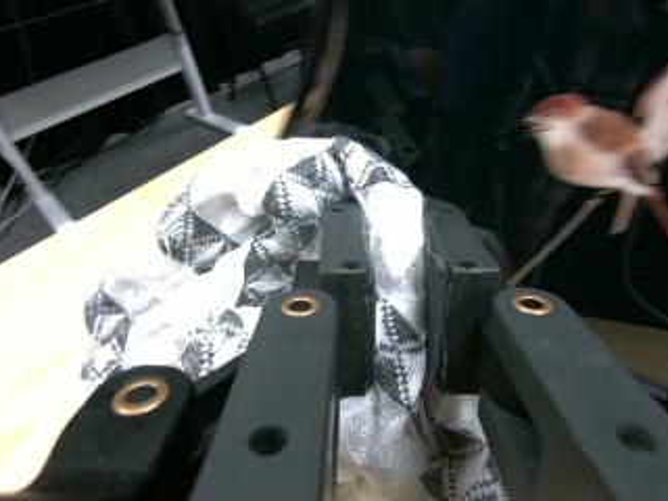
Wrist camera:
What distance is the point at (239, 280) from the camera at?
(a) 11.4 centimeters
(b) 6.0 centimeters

a

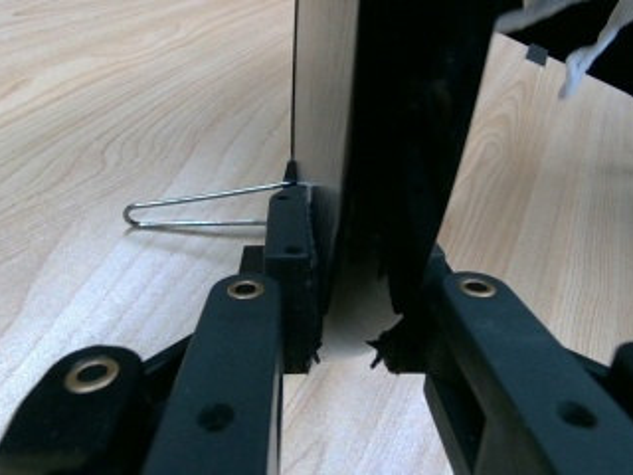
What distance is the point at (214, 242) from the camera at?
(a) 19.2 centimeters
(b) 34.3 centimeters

a

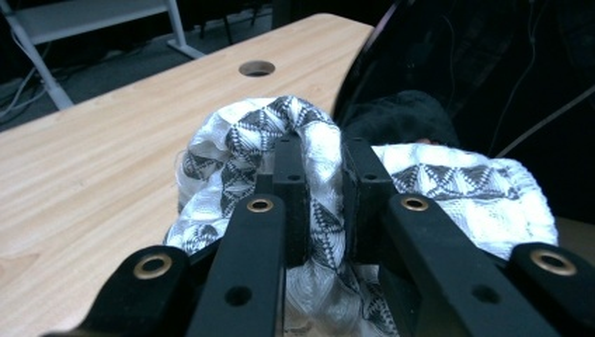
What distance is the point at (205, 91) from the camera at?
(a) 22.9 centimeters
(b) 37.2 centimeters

b

